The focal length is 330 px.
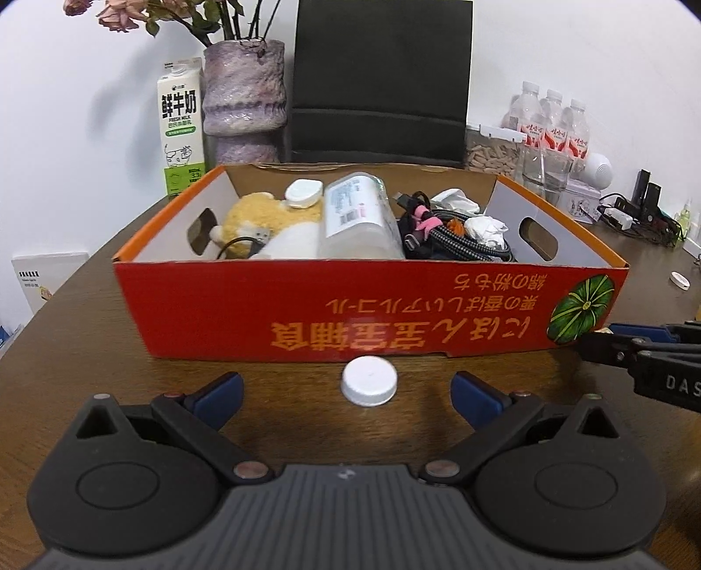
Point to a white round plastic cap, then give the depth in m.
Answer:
(369,381), 0.169 m

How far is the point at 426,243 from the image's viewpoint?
238 mm

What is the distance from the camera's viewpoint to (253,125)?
1.353ft

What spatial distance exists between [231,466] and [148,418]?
0.04 m

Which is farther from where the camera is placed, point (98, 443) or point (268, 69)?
point (268, 69)

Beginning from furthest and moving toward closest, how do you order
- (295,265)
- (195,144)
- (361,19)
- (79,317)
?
(195,144)
(361,19)
(79,317)
(295,265)

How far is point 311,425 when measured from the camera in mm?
156

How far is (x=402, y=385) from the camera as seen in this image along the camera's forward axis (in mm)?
179

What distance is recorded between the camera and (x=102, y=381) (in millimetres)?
163

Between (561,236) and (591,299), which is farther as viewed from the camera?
(561,236)

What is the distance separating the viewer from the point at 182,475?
0.05m

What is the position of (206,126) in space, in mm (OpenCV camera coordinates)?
(-214, -252, 417)

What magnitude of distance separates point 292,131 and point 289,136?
0.233ft

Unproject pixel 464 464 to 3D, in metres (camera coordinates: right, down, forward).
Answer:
(0.026, 0.037, 0.061)

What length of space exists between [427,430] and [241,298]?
11.6cm

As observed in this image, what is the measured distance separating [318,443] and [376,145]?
0.42 meters

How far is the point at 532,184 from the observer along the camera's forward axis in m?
0.45

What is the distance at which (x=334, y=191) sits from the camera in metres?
0.22
